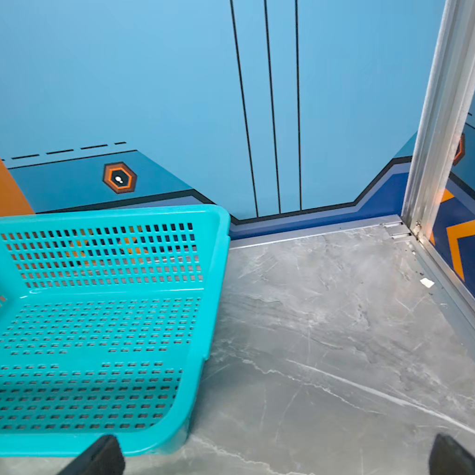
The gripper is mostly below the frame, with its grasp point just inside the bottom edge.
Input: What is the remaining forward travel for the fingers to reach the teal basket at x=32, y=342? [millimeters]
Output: 247 mm.
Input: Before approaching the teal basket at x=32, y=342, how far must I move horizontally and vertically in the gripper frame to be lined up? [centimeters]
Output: Shift 30.2 cm left and 15.8 cm down.
